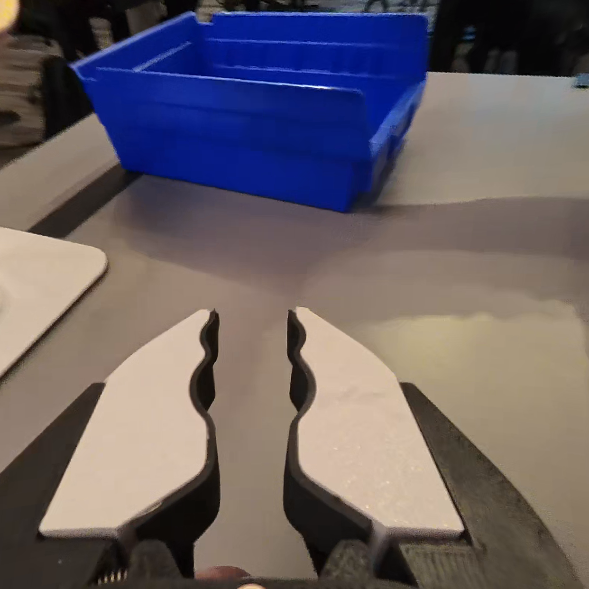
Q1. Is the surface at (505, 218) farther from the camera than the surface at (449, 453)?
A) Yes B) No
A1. A

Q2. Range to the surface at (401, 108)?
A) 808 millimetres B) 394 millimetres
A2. B

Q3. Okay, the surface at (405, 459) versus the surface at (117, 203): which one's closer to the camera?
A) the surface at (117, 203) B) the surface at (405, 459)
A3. B

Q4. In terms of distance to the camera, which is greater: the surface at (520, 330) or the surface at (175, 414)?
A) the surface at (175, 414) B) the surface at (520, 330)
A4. B

